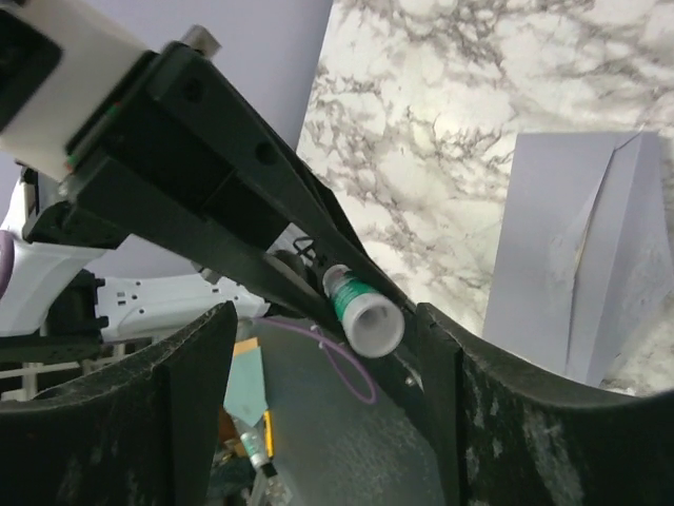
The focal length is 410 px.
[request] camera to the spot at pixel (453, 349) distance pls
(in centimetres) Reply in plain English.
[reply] The estimated depth of the spot at pixel (453, 349) from the camera is 9.6cm.
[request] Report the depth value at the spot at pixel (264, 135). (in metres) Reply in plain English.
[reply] Along the camera's viewing axis, the spot at pixel (264, 135) is 0.152m out.
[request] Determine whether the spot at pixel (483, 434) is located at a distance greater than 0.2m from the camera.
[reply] no
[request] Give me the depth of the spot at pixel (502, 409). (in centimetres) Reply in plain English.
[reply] The range from the camera to the spot at pixel (502, 409) is 6.6cm.
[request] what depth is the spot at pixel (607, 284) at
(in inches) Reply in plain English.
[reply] Seen from the camera, the spot at pixel (607, 284) lies at a depth of 13.9in.
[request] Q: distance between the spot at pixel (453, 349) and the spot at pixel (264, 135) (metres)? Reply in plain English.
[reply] The spot at pixel (453, 349) and the spot at pixel (264, 135) sit about 0.102m from each other.
